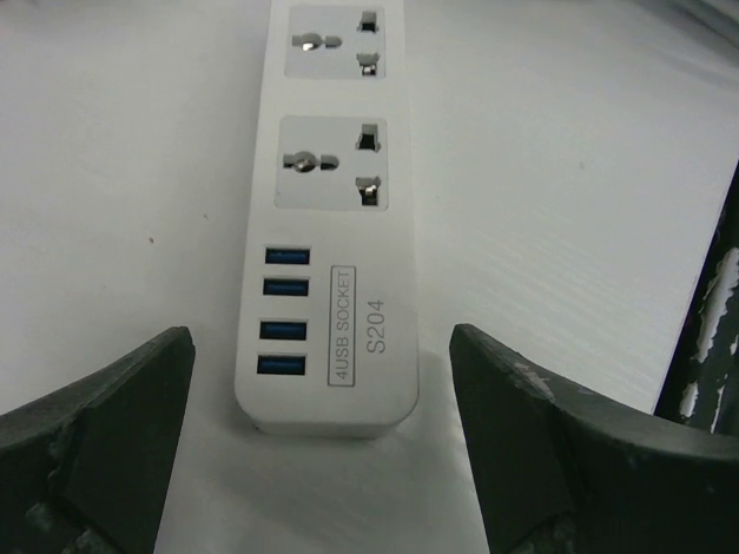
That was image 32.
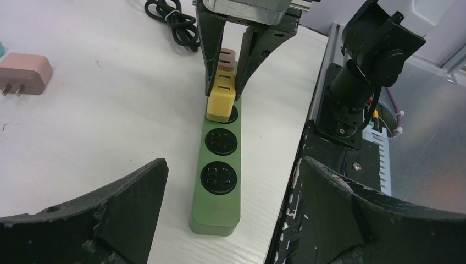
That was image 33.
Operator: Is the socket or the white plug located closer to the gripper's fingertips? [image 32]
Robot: The white plug.
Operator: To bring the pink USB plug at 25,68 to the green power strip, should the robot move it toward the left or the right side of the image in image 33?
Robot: Right.
